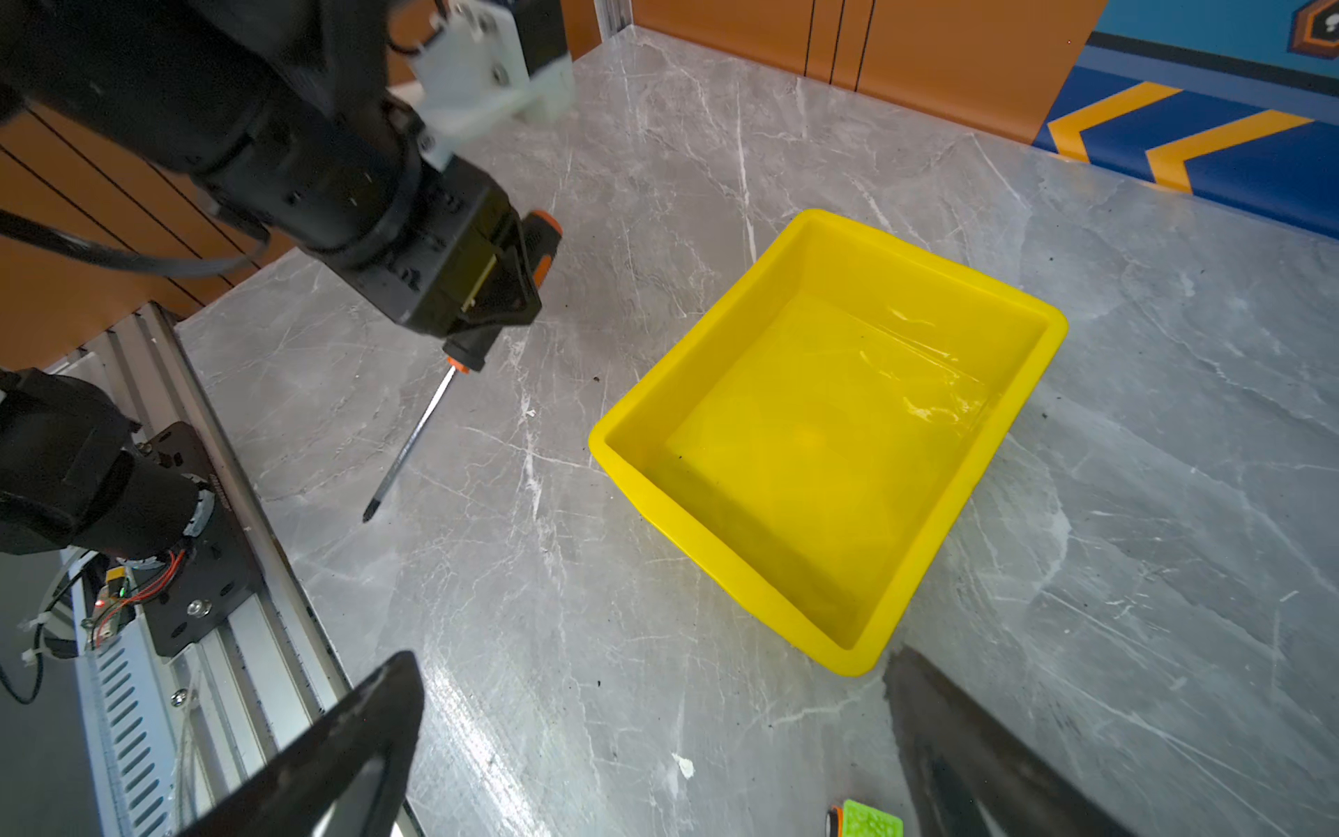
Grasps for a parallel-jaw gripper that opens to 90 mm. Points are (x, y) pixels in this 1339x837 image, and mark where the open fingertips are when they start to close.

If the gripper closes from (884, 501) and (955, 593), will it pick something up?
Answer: Yes

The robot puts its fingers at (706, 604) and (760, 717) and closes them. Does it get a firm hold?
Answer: No

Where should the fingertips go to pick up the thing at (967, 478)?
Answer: [[934, 469], [976, 495]]

